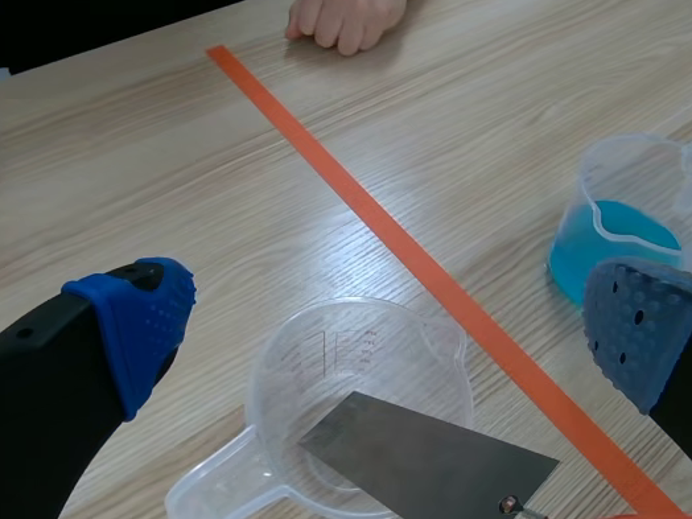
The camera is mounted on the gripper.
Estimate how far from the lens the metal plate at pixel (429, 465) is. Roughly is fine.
200 millimetres.

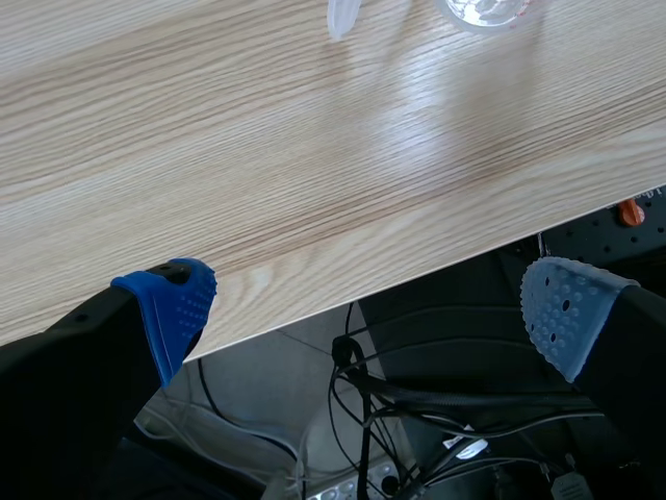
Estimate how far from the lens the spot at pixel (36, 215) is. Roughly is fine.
237 millimetres.

